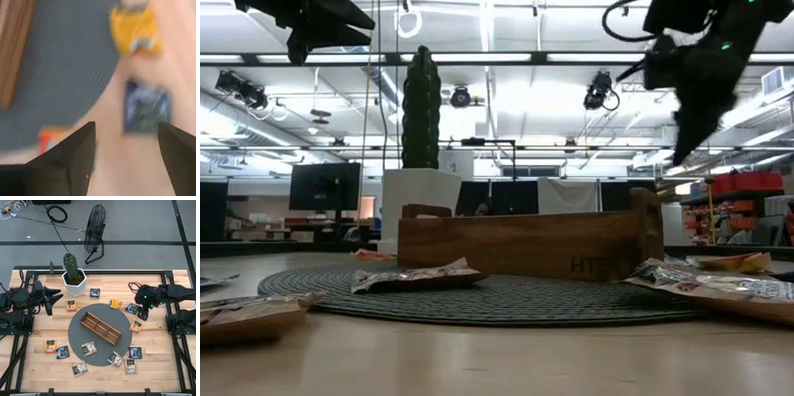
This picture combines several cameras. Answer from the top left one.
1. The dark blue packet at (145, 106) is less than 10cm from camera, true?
No
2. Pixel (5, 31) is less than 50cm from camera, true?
Yes
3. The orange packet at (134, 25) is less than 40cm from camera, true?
Yes
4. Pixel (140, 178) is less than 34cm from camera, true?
Yes
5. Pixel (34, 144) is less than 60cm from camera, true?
Yes
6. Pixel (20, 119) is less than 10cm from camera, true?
No
